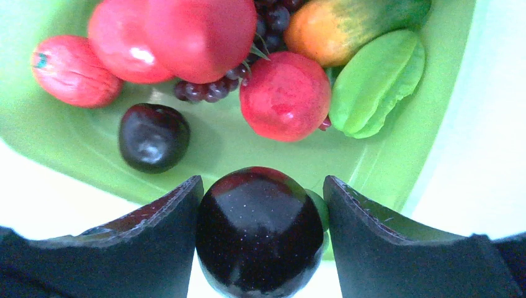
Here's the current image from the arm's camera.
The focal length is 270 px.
Seen from the camera, which direction should I sweep my arm to get from the red fruit at pixel (285, 93) over to the dark plum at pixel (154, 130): left or right?
left
If the robot exchanged the positions of the dark plum and the red fruit at pixel (285, 93), would the dark plum appear on the left or right of the red fruit at pixel (285, 93)?
right
